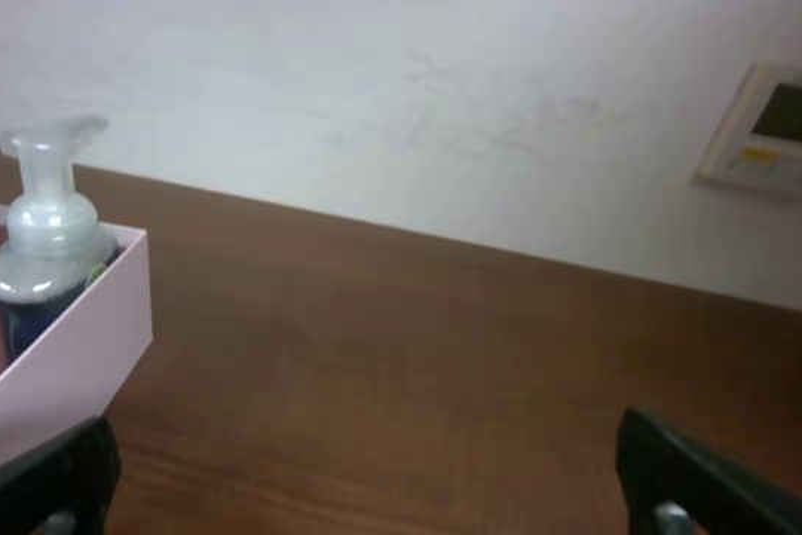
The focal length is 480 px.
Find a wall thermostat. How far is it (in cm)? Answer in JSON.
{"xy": [767, 150], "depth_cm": 53.0}
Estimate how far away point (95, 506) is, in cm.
8.7
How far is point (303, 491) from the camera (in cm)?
27.9
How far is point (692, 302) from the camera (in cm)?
58.6
